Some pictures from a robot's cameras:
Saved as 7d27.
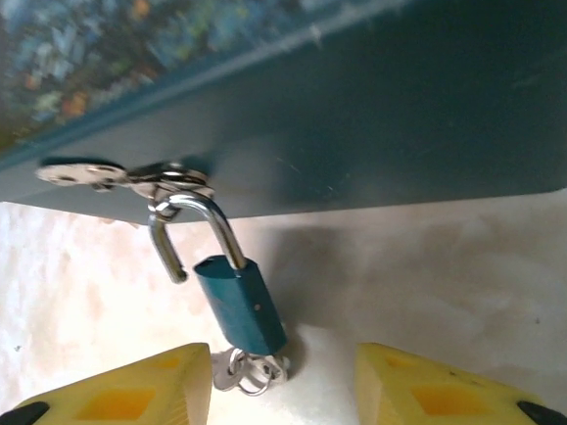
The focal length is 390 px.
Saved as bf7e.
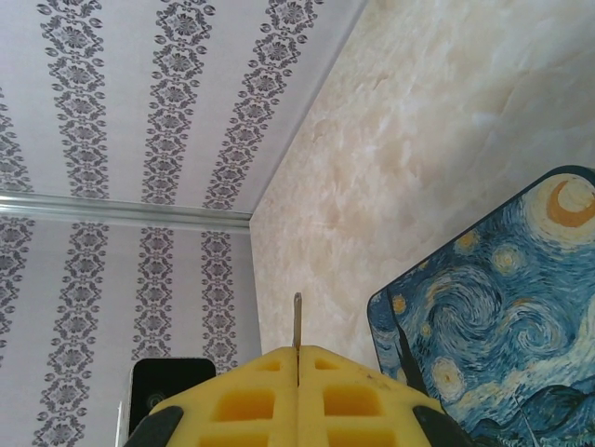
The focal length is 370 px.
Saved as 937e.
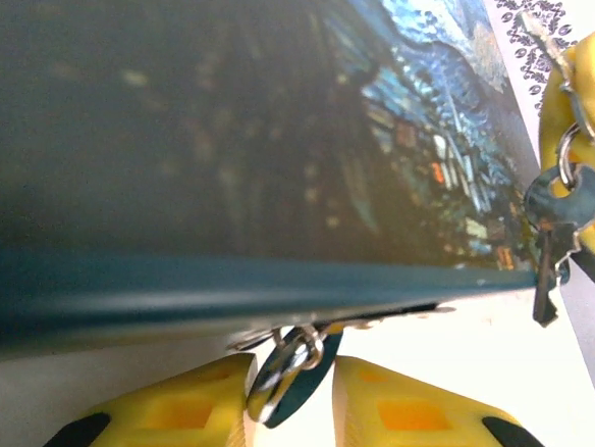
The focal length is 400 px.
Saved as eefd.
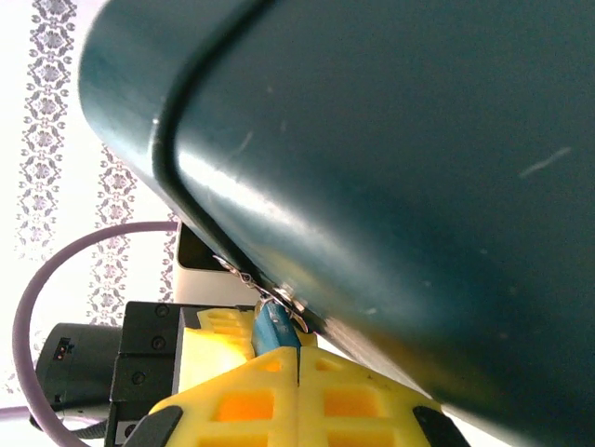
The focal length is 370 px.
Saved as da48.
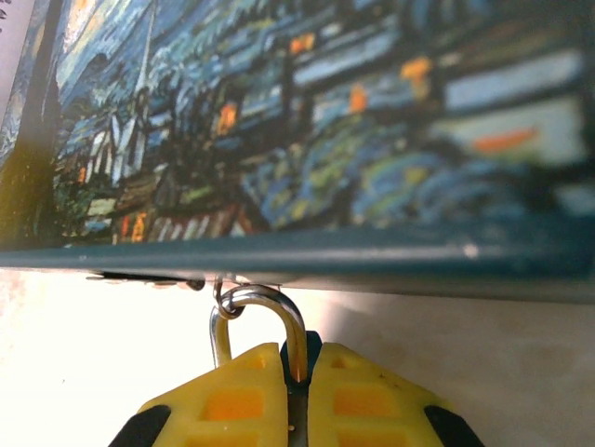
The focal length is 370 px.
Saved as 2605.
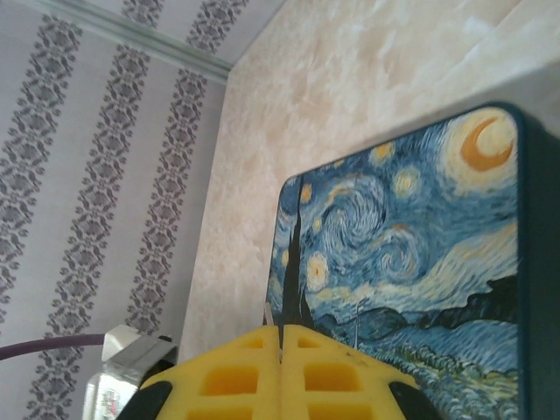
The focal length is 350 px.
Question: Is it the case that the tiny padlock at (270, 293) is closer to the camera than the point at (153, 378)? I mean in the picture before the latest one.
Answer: yes

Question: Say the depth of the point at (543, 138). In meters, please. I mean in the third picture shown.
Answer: about 0.081 meters

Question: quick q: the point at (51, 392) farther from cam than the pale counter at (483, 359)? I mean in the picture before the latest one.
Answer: yes

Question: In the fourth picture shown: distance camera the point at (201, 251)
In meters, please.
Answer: about 0.188 meters

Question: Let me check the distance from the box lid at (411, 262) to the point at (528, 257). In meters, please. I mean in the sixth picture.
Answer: about 0.044 meters

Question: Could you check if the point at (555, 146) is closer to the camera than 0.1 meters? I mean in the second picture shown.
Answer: no

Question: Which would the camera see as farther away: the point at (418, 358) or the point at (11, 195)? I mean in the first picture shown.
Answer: the point at (11, 195)

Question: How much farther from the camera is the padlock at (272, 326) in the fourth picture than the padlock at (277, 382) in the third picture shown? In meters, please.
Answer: 0.033 meters

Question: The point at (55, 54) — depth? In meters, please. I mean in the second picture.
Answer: about 0.499 meters

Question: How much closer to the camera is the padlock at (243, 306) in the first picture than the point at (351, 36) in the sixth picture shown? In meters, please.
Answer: 0.265 meters

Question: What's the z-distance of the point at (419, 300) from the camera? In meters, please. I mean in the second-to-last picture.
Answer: about 0.096 meters

